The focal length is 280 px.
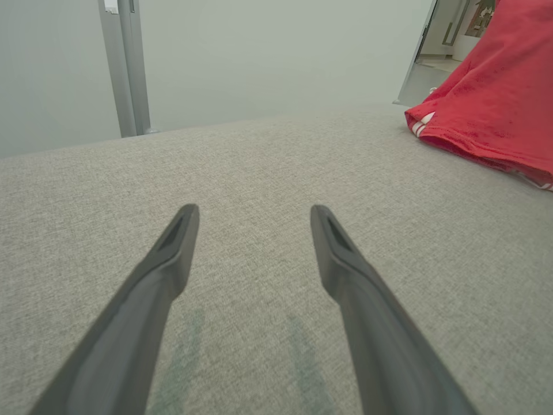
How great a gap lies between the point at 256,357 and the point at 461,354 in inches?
3.99

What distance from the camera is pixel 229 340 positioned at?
12.6 centimetres

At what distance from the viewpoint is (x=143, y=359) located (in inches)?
2.43

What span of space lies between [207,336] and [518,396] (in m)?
0.14

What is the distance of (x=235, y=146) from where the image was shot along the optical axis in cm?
29.1

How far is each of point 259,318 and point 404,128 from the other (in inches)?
14.88

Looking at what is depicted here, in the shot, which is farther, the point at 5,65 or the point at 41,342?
the point at 5,65

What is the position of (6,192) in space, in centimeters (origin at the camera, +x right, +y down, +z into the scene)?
(-19.7, -1.1, 18.1)

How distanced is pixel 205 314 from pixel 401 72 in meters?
1.18

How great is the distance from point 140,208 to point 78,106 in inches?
17.73

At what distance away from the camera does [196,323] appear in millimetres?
129

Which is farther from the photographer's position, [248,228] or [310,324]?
[248,228]

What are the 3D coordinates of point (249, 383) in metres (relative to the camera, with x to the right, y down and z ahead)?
(-0.011, 0.071, 0.115)

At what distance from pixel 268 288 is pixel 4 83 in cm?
56.2

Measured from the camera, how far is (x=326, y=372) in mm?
125

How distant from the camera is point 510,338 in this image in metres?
0.16

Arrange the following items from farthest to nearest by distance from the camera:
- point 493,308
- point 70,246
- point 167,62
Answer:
point 167,62 → point 493,308 → point 70,246

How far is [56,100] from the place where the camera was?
0.46 meters

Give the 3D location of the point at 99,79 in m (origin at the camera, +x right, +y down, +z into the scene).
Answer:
(-0.331, -0.242, 0.484)

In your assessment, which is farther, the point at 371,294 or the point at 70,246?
the point at 70,246

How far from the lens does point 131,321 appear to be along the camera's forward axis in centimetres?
6.2

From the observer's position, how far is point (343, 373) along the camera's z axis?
0.13 meters

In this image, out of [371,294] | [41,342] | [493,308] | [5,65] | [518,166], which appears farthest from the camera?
[5,65]
